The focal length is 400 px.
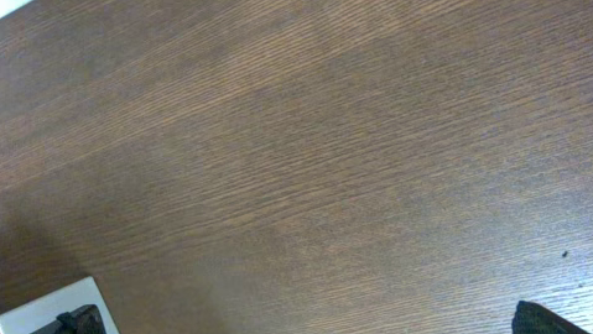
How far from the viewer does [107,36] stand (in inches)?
13.75

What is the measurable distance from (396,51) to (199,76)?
15.6cm

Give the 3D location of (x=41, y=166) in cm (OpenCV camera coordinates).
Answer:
(-23.9, 0.0, 37.5)

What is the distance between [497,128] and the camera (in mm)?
276

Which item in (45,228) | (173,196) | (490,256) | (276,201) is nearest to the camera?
(490,256)

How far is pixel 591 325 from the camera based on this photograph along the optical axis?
0.876 feet

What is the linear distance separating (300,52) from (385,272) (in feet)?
0.586

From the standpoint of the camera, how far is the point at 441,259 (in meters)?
0.289

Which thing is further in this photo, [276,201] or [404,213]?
[276,201]

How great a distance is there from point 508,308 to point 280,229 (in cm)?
17.6

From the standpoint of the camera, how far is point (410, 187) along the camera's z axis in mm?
293

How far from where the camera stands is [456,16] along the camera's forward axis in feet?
0.915

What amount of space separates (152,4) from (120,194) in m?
0.165

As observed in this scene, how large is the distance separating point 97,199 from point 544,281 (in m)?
0.366

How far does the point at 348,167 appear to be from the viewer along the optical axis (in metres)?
0.303

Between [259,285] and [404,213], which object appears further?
[259,285]

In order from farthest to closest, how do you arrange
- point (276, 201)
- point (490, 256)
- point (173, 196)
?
point (173, 196), point (276, 201), point (490, 256)

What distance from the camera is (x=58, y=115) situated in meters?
0.366

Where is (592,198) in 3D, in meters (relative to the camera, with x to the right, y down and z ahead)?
(0.197, 0.021, 0.263)

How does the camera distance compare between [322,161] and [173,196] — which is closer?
[322,161]

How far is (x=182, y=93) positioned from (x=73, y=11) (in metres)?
0.129

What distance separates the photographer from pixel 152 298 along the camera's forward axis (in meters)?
0.352

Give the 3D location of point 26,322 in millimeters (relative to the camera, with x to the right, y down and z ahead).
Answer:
(-199, 115, 291)
